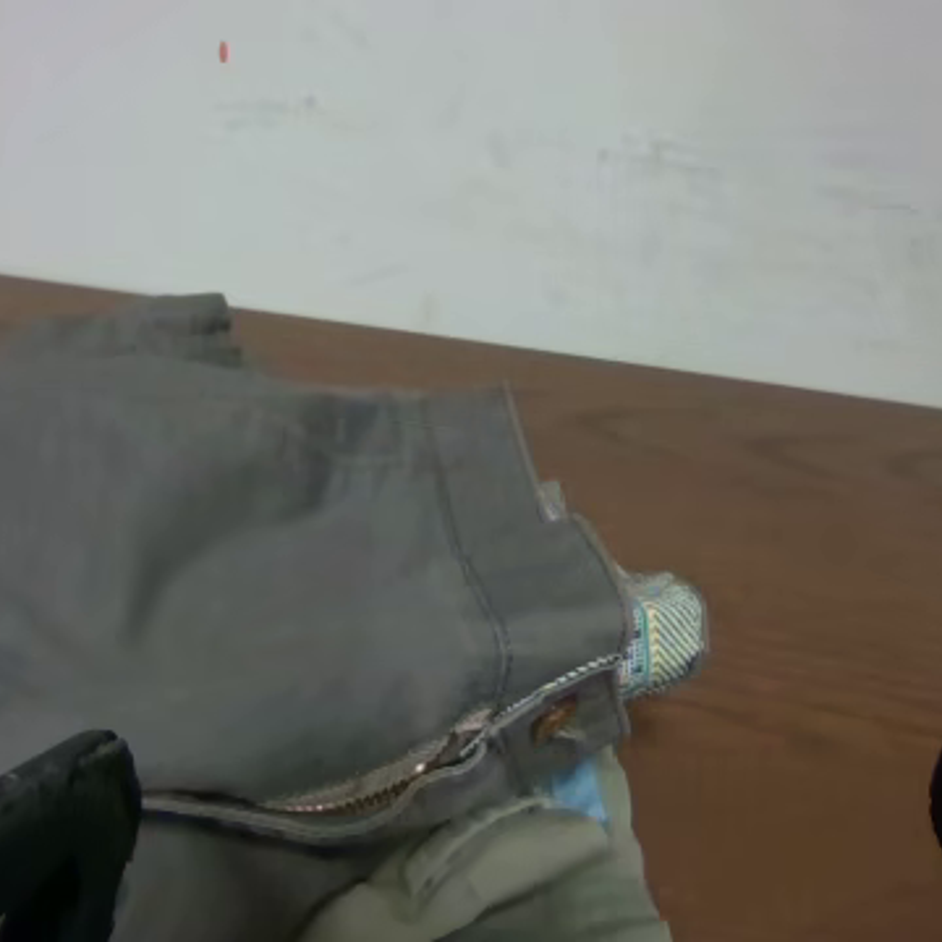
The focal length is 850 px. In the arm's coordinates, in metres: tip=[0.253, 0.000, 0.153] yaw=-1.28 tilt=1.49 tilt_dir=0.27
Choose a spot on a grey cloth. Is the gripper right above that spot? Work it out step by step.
Grey cloth: pixel (105, 535)
Spot straight below the gripper: below the image
Error right in the image: about -0.125 m
Error up in the image: about 0.162 m
Image right, in the arm's axes = (cos(yaw), sin(yaw)) = (cos(-1.28), sin(-1.28)) = (0.287, -0.958)
Image up, in the arm's axes = (-sin(yaw), cos(yaw)) = (0.958, 0.287)
Move = error right * image right + error up * image up = -0.125 * (0.287, -0.958) + 0.162 * (0.958, 0.287) = (0.119, 0.166) m
New position = tip + move = (0.253, 0.000) + (0.119, 0.166) = (0.372, 0.166) m
Distance to move = sqrt(0.119^2 + 0.166^2) = 0.204 m
Lined up (within 0.02 m)? 0.204 >= 0.02, so no
